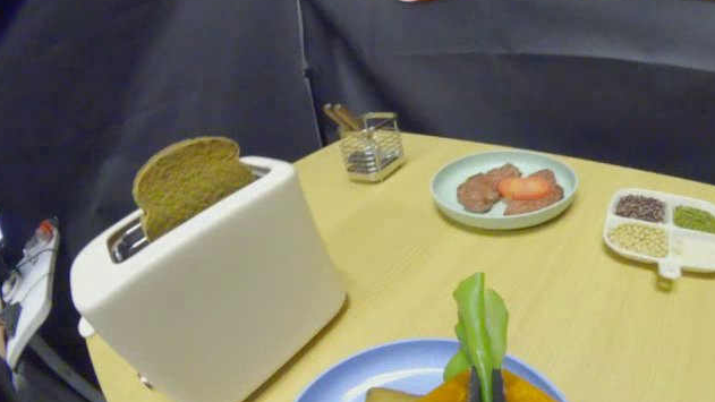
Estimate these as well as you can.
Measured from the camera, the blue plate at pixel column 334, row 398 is 24 centimetres away.
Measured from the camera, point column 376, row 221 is 50 centimetres away.
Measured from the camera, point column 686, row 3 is 34 centimetres away.
